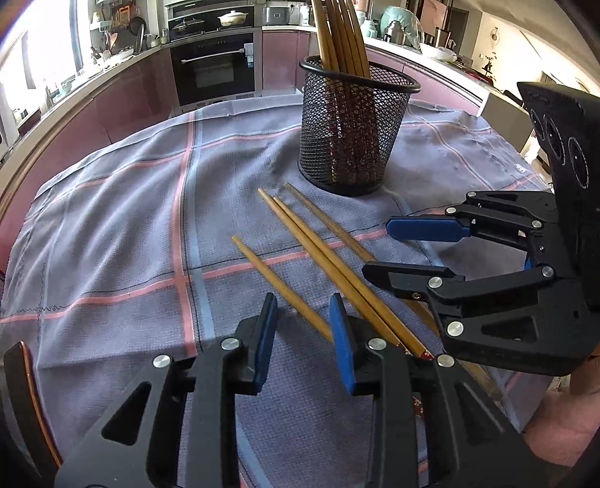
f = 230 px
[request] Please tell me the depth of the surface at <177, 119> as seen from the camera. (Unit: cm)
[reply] 23.4 centimeters.
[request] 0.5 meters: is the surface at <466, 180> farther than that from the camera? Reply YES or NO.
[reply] NO.
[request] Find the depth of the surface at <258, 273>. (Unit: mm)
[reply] 137 millimeters.
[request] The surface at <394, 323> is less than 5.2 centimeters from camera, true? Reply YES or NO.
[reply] NO.
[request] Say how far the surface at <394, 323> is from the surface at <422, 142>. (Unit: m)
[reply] 0.240 meters.
